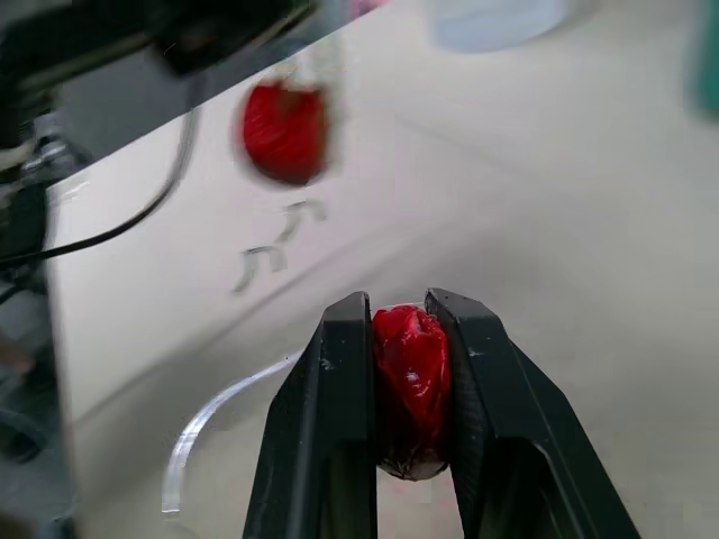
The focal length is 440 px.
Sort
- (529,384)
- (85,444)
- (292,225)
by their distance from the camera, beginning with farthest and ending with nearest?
1. (292,225)
2. (85,444)
3. (529,384)

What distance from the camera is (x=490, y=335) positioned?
7.1 cm

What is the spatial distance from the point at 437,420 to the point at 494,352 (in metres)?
0.01

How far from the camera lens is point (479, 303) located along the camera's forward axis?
0.268 ft

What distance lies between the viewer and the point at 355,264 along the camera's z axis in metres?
0.34

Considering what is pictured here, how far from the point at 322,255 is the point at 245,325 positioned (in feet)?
0.27

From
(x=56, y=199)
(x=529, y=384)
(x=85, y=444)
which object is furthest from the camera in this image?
(x=56, y=199)

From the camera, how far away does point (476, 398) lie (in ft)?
0.20

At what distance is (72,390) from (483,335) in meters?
0.37

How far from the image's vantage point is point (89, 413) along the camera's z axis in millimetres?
320

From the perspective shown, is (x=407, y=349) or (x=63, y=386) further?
(x=63, y=386)

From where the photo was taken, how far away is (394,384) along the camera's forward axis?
7.0cm

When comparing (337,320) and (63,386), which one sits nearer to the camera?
(337,320)

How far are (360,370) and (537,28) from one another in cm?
55.4

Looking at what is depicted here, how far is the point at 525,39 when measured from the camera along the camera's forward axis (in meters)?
0.50

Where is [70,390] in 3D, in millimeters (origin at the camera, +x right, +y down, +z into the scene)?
(-227, 95, 341)

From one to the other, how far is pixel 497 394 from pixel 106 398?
0.34 m

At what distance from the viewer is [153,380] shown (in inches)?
12.65

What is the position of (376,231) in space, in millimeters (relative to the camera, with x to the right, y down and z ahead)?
(14, -30, 356)

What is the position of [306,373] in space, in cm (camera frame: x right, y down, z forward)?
(-0.8, 1.6, 6.6)

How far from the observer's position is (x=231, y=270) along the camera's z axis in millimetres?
375

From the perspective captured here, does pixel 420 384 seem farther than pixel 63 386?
No

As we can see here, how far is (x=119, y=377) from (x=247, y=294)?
114 millimetres
